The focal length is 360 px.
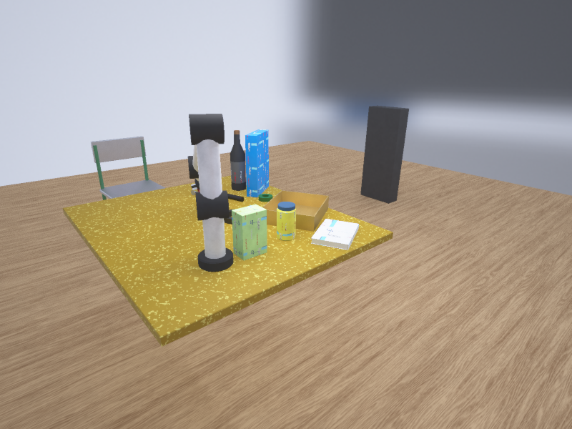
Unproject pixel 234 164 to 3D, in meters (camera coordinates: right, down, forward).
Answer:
(-0.257, -0.250, 1.801)

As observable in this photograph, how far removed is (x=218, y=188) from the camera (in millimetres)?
1042

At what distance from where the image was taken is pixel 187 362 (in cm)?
183.2

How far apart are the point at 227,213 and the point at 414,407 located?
126.7 cm

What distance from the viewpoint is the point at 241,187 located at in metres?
1.849

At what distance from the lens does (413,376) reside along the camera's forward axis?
1765 millimetres

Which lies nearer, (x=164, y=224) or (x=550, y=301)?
(x=164, y=224)

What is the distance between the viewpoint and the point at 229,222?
56.91 inches

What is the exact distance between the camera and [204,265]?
1.097 metres

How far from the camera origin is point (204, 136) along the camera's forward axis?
98.3cm

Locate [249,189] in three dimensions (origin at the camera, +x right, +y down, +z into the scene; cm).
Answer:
(-18.0, -12.1, 175.0)

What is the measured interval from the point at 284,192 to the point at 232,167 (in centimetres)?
33.8

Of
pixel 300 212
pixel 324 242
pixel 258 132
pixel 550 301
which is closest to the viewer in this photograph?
pixel 324 242

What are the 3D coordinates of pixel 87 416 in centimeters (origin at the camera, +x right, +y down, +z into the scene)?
(-85.3, 86.9, 153.8)

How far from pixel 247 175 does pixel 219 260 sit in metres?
0.710

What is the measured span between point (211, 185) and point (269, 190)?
845mm

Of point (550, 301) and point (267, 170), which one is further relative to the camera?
point (550, 301)

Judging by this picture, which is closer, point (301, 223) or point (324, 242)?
point (324, 242)

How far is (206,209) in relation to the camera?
1.032m

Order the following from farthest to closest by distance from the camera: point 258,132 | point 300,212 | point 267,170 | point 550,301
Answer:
1. point 550,301
2. point 267,170
3. point 258,132
4. point 300,212

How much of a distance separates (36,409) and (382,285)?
2037 millimetres

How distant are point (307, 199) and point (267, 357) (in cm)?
86.9

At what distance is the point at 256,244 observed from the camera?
1183 millimetres
